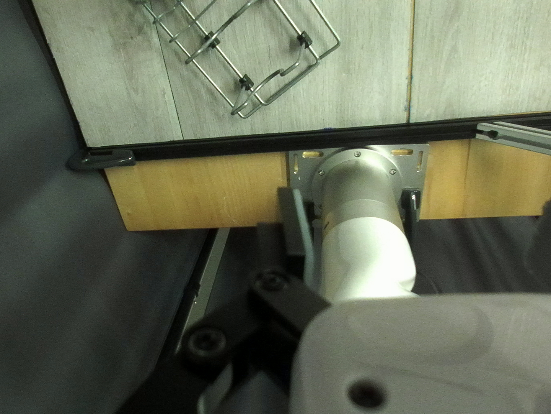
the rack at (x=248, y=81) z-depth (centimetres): 53.4
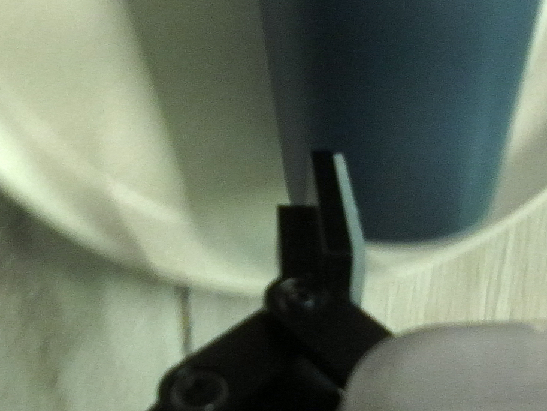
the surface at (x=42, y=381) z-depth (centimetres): 24.4
